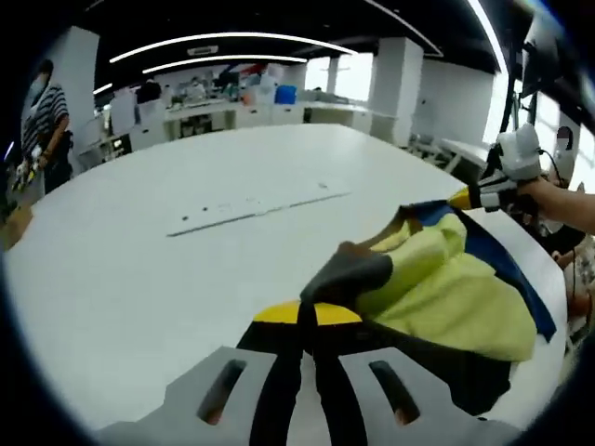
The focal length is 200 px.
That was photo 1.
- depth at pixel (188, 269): 177 millimetres.
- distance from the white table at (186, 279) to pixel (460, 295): 248 millimetres.
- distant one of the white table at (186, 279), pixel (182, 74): Pixel (182, 74).
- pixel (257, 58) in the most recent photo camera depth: 4466 millimetres.
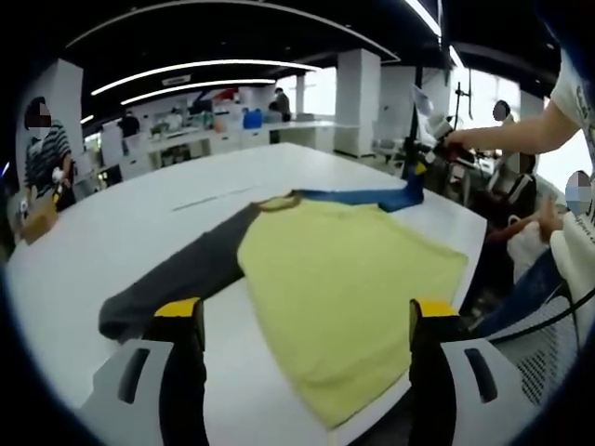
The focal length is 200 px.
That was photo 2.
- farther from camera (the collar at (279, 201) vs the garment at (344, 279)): The collar.
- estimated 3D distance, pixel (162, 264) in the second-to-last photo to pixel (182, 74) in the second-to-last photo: 6443 millimetres.
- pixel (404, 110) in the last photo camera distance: 3737 millimetres.
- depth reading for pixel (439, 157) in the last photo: 417 millimetres.
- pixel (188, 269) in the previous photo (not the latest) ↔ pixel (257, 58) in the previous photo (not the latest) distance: 6742 millimetres.
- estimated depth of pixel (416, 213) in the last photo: 449 millimetres.
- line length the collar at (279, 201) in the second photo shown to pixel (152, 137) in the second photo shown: 5248 millimetres.
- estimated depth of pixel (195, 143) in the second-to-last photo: 551 millimetres.
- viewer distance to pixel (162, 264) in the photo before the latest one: 176 millimetres.
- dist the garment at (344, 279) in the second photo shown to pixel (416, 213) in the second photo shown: 302 millimetres.
